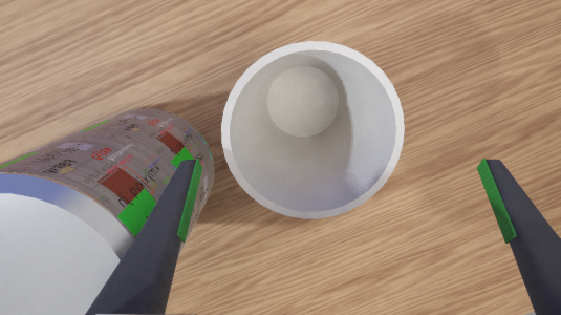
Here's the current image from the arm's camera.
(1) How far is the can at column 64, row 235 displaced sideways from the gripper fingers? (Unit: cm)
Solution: Estimate: 8 centimetres to the left.
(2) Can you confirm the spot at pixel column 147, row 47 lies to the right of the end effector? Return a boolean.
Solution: False
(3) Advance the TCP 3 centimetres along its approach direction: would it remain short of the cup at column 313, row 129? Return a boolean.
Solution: True
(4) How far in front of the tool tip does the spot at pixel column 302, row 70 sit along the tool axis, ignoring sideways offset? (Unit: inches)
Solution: Approx. 3 inches.
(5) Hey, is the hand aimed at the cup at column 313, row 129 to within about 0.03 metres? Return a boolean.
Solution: False
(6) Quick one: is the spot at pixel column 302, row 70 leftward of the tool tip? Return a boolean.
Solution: True
